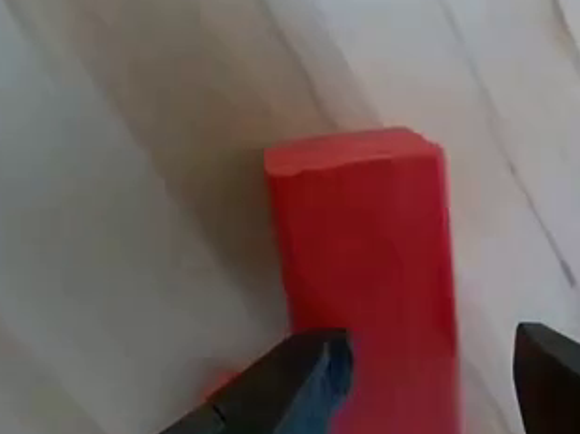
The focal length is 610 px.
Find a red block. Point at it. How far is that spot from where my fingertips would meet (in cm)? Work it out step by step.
Where the fingertips would meet: pixel (428, 354), depth ≈ 10.9 cm
Red block: pixel (358, 199), depth ≈ 9.8 cm
Ahead = object depth - fingertip depth = 9.8 - 10.9 = -1.1 cm
Right of the fingertips ≈ -1.2 cm
Down from the fingertips ≈ -2.7 cm
Straight-line distance = √(ahead² + right² + down²) = √((-1.1)² + (-1.2)² + (-2.7)²) = 3.2 cm
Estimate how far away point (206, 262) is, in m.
0.126
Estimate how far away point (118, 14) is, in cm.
10.8
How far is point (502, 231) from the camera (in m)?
0.135
